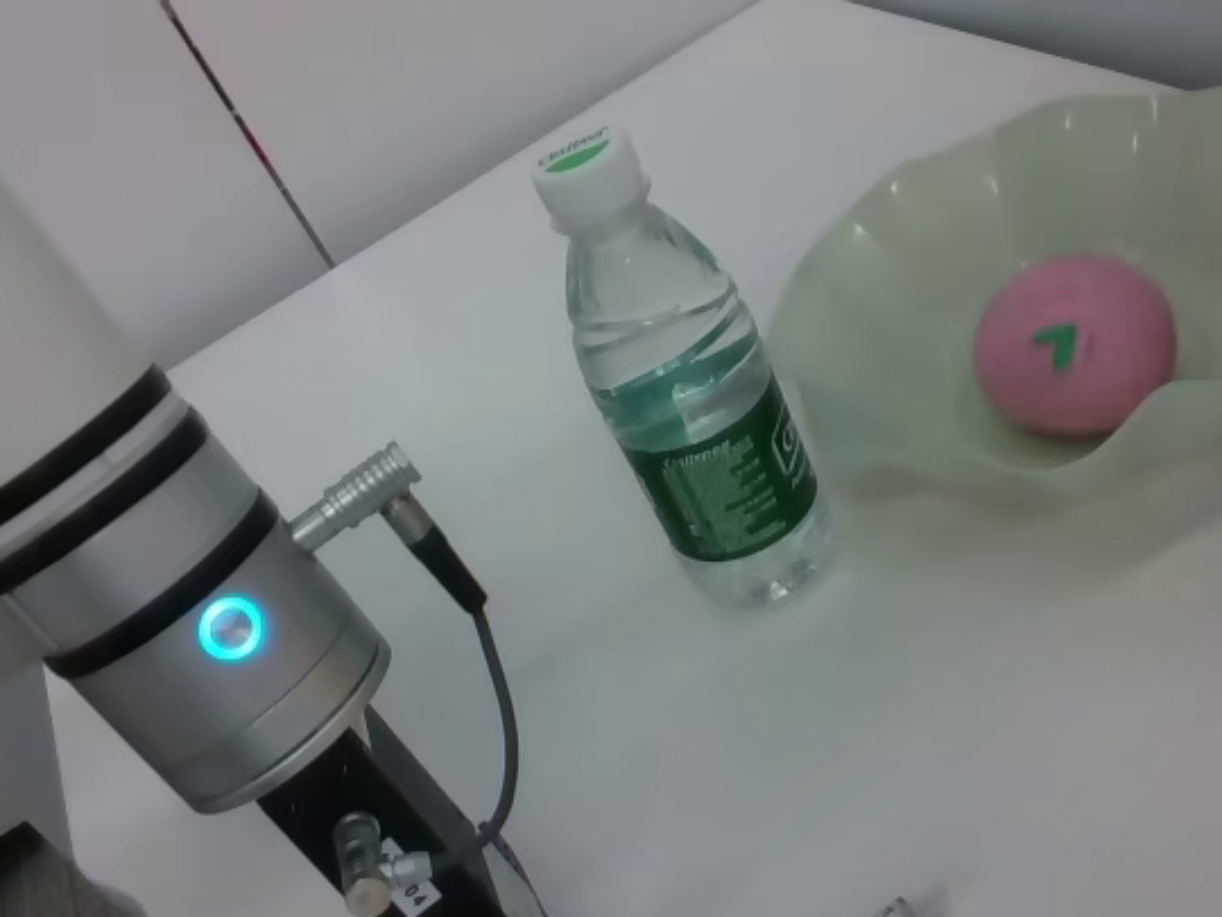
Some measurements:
1. Can I get the width of the bottle at [666, 333]? Tell me briefly.
Maybe 5.9 cm.
2. So how far away from us is the bottle at [666, 333] in this picture? Tell me briefly.
Around 43.5 cm.
3. Please estimate how far the bottle at [666, 333] lies from the fruit plate at [1209, 186]. Answer in a sentence.
It comes to 24.1 cm.
